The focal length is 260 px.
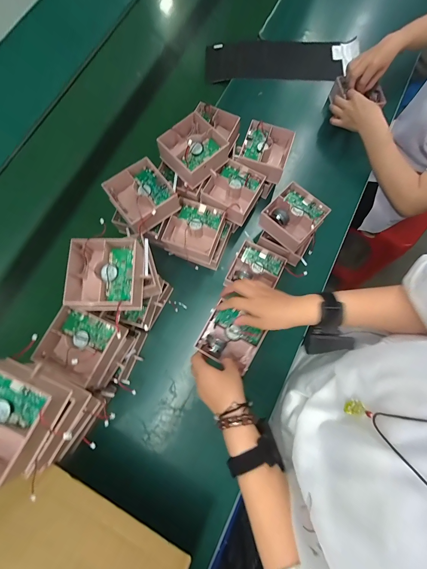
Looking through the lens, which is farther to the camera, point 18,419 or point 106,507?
point 106,507

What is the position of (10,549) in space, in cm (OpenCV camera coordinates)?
(-25.5, 33.1, 32.4)

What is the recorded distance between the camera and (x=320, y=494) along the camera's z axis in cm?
24.4

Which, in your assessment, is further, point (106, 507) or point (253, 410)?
point (253, 410)

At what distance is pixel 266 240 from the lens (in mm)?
555

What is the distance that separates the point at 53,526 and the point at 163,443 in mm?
199

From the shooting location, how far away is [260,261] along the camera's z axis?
55.6 centimetres

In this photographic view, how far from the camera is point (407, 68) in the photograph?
96.2 centimetres

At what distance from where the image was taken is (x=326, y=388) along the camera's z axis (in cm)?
33.8

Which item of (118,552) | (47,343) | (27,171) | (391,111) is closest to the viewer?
(118,552)

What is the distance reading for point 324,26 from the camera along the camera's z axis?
3.467 ft

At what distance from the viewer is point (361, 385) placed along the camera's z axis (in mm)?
290

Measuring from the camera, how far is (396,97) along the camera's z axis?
3.478 ft

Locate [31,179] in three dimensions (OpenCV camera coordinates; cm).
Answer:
(-55.9, -32.3, 79.3)

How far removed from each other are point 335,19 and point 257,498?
5.035ft

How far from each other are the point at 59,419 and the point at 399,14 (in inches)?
62.90

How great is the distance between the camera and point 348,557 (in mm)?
192

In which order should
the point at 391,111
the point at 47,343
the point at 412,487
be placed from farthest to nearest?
the point at 391,111 > the point at 47,343 > the point at 412,487

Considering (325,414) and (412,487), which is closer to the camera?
(412,487)

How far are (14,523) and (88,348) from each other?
0.23 m

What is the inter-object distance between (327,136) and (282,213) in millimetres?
302

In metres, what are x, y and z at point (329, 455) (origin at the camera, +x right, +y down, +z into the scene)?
(0.120, 0.177, 0.267)

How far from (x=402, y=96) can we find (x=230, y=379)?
4.387ft
